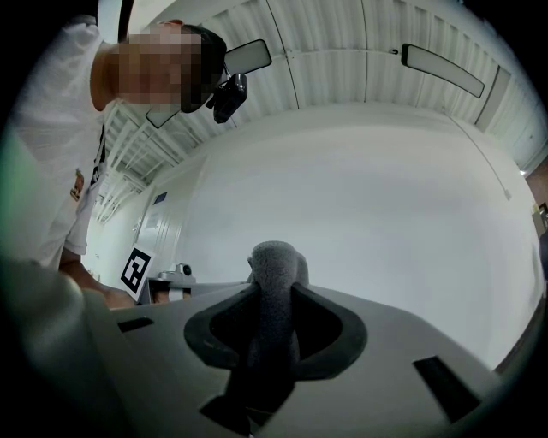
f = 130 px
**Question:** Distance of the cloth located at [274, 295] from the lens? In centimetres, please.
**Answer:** About 9.1 centimeters

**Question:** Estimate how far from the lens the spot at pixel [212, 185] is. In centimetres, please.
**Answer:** About 85.1 centimeters

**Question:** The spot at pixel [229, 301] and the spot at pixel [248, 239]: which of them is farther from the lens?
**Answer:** The spot at pixel [248, 239]

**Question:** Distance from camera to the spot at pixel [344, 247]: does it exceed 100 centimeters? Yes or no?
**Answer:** No

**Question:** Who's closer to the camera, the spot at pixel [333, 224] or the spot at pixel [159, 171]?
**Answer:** The spot at pixel [333, 224]

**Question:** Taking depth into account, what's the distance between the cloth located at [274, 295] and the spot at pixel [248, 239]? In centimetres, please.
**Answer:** About 53.5 centimeters

